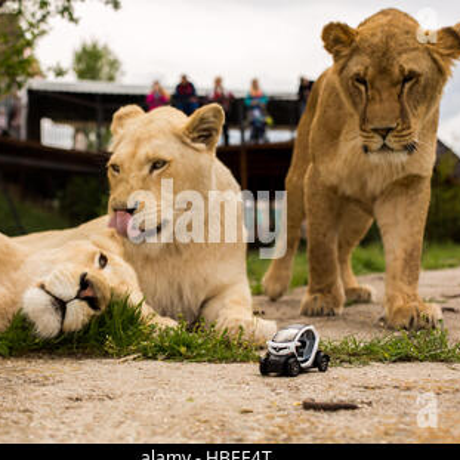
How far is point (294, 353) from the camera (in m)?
2.887
